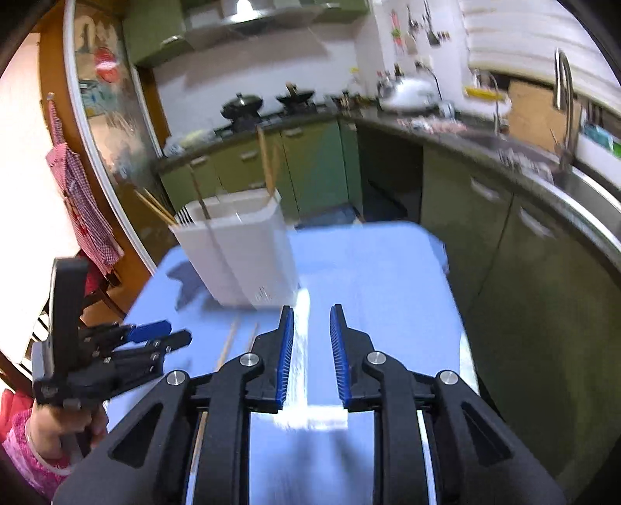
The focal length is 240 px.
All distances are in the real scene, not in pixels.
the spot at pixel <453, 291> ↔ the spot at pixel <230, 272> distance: 845 mm
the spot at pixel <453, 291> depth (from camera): 805 mm
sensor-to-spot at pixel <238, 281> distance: 315 mm
